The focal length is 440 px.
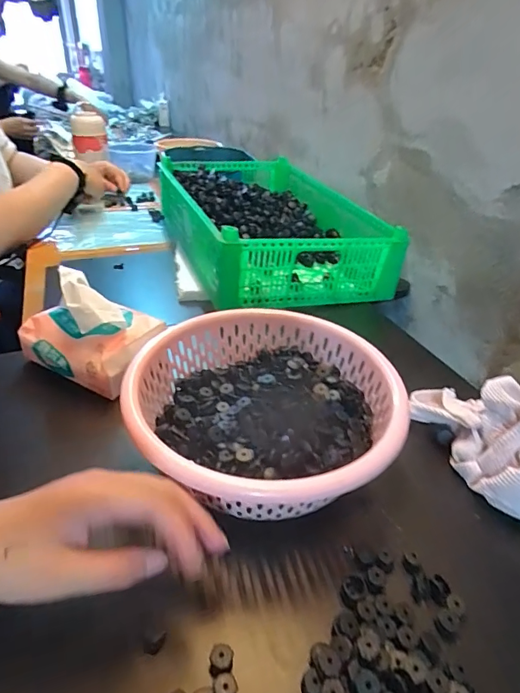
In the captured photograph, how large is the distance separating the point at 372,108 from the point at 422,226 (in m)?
0.241

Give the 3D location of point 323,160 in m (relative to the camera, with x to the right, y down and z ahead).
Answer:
(0.137, -0.399, 0.932)

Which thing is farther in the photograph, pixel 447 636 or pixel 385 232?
pixel 385 232

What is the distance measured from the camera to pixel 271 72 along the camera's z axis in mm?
1194

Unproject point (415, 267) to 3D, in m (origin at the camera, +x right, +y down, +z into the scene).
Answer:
(0.261, -0.132, 0.728)

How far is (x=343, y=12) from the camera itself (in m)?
0.794

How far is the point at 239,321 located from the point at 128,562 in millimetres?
264

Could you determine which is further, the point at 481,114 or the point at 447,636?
the point at 481,114

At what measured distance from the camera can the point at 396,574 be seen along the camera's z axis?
324 mm

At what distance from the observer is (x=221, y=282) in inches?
23.44

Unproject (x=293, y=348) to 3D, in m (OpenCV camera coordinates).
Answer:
(0.036, 0.002, 0.463)

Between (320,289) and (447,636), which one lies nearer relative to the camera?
(447,636)

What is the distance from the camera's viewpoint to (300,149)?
0.998m

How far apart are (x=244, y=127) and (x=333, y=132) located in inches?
20.06

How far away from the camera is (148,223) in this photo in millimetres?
926

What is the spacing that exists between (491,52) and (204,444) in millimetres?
595

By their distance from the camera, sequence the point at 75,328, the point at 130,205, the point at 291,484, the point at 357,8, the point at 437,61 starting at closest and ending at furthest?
the point at 291,484 → the point at 75,328 → the point at 437,61 → the point at 357,8 → the point at 130,205

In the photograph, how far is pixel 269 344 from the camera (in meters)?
0.469

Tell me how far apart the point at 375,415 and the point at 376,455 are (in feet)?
0.297

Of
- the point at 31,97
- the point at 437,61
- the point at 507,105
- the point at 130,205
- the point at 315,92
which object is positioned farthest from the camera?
the point at 31,97

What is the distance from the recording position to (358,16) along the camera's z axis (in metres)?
0.781

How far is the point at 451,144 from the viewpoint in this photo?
62.5cm

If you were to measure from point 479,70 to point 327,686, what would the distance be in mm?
686
